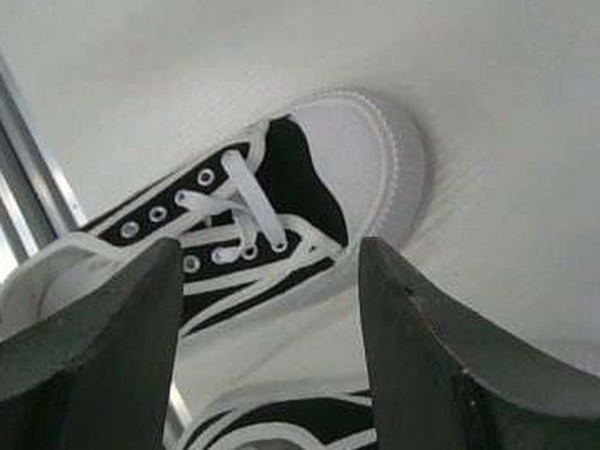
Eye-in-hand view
The depth of point x=300, y=337 is 36.8 centimeters.
As for point x=252, y=95 and point x=497, y=344, the farther away is point x=252, y=95.
The distance from point x=250, y=32 to point x=497, y=344 is 33.0 centimeters.
The distance between the camera and point x=520, y=384 comes out to 7.6 centimeters.
Point x=250, y=32 has a depth from the camera of 38.8 centimeters.
Of point x=490, y=409 and point x=294, y=32, the one with the larger depth is point x=294, y=32.
